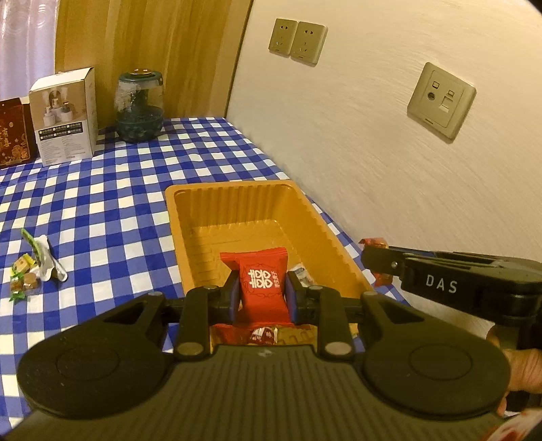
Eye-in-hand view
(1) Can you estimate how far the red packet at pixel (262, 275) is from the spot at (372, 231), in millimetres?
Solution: Approx. 326 mm.
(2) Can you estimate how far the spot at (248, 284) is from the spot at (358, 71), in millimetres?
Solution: Approx. 392 mm.
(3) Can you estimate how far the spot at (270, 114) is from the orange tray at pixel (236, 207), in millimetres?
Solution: Approx. 295 mm.
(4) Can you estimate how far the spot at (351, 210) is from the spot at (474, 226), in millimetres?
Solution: Approx. 227 mm.
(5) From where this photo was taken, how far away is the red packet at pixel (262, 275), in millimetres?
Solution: Approx. 145 mm.
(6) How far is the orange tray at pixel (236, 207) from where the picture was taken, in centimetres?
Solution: Approx. 40.0 cm.
